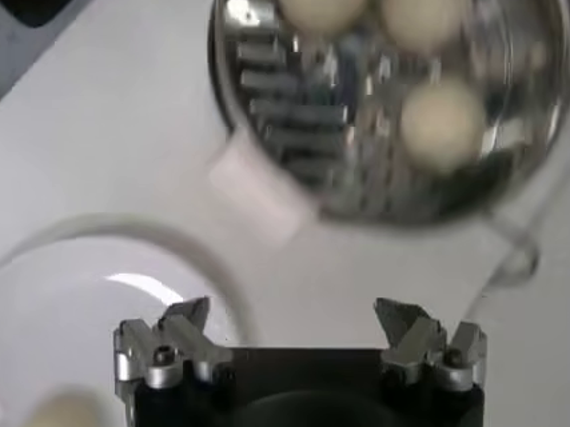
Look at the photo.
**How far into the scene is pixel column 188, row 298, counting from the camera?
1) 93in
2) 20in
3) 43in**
2

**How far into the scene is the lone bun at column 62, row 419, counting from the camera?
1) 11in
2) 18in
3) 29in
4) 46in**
2

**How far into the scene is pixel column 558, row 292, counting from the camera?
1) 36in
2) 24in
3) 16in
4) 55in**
2

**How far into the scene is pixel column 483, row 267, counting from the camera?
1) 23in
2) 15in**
1

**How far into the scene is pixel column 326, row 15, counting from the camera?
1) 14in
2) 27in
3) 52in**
1

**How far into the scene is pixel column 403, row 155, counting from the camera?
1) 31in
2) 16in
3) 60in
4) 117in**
2

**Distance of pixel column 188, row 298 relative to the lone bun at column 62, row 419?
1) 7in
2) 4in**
1

